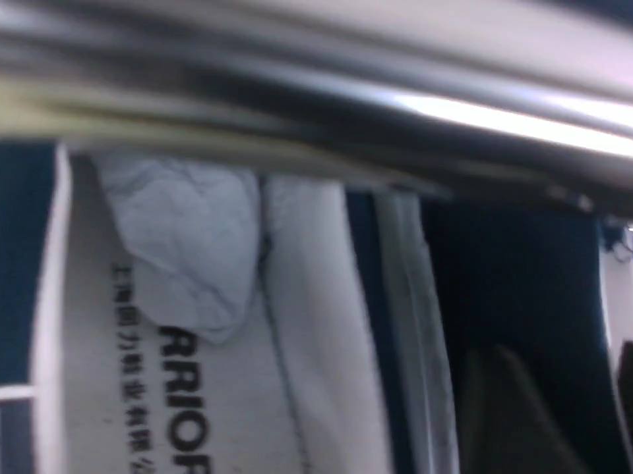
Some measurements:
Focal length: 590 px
How far from the camera would you say the spot at column 493, row 380 is?
A. 2.2 centimeters
B. 4.7 centimeters
C. 9.8 centimeters
C
How far is the spot at column 515, row 338 from me, looking through this camera?
A. 12.4 centimeters
B. 25.4 centimeters
A
How far into the scene is the spot at column 498, row 336, counting from the camera?
A. 20.6 centimeters
B. 12.8 centimeters
B
The spot at column 521, row 453 to the spot at column 515, row 338, how far?
A. 2.2 centimeters
B. 10.2 centimeters
C. 21.8 centimeters
D. 4.7 centimeters
D
Tell me the distance from the viewpoint to the spot at column 521, row 453.
A. 12.5 centimeters
B. 8.0 centimeters
B
Estimate the distance between the camera and the spot at column 614, row 447.
A. 16.0 centimeters
B. 24.4 centimeters
C. 10.5 centimeters
D. 37.3 centimeters
C
How much distance separates the camera from the spot at column 505, row 419?
A. 8.7 centimeters
B. 15.4 centimeters
A
Depth of the spot at column 611, row 452 from the viewer?
A. 6.5 centimeters
B. 10.5 centimeters
B
